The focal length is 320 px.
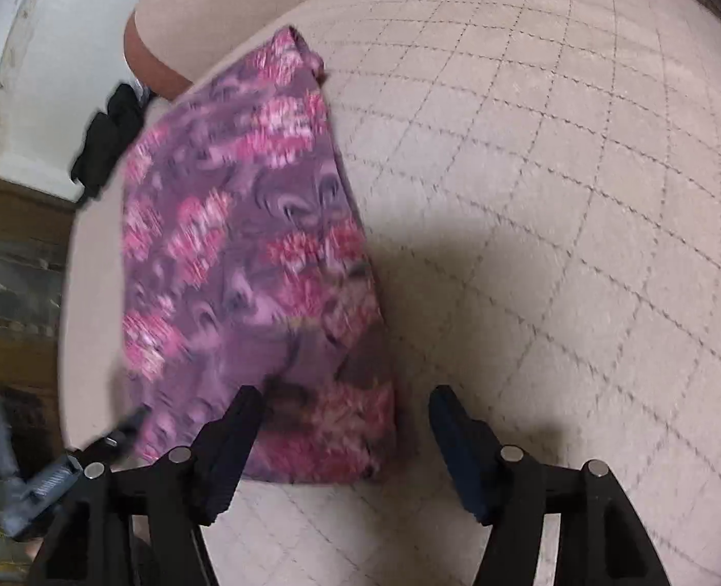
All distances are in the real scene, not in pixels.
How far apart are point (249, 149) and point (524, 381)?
0.188 m

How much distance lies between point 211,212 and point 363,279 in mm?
106

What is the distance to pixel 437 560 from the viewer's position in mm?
97

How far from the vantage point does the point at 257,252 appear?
0.153 m

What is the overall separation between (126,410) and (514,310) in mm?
372

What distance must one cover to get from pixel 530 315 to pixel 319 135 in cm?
14.3

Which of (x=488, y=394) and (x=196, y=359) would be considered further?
(x=196, y=359)

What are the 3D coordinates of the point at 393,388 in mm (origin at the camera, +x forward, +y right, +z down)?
(131, 14, 41)

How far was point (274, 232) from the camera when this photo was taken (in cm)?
15.2

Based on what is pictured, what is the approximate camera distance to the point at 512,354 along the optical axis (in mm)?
110

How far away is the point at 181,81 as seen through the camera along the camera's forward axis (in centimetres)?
40.6

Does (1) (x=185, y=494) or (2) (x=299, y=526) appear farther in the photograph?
(2) (x=299, y=526)

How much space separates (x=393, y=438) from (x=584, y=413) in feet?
0.251

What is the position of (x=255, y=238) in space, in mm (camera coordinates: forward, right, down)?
(155, -54, -29)

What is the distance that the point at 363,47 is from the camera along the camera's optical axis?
19.5 centimetres

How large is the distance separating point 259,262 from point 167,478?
0.367 ft

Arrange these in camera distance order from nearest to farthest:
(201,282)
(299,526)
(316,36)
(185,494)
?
(185,494) < (299,526) < (201,282) < (316,36)

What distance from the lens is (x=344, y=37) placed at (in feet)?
0.693

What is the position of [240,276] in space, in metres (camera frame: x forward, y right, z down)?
(0.153, -0.061, -0.009)

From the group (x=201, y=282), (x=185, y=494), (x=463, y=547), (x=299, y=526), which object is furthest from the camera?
(x=201, y=282)

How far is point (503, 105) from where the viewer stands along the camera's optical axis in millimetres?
132

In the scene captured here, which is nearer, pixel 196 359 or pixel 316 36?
pixel 196 359

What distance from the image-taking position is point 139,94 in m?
0.436
